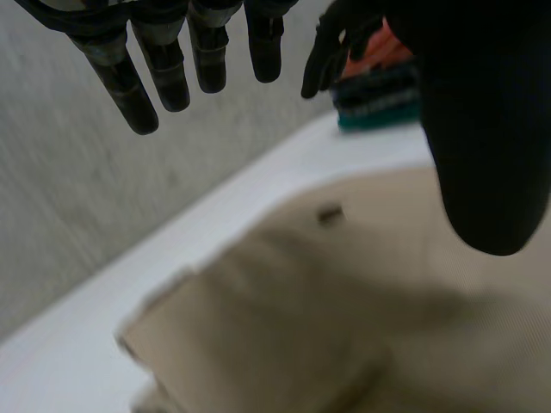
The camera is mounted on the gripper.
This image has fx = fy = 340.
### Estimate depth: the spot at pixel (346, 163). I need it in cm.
~48.3 cm.

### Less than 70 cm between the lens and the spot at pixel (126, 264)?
Yep.

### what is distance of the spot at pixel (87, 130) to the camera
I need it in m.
~0.587 m.

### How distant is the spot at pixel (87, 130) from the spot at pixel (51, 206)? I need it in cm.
~14.4 cm.

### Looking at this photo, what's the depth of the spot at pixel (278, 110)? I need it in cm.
~83.8 cm.

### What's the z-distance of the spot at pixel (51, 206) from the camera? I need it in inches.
~22.0 in.

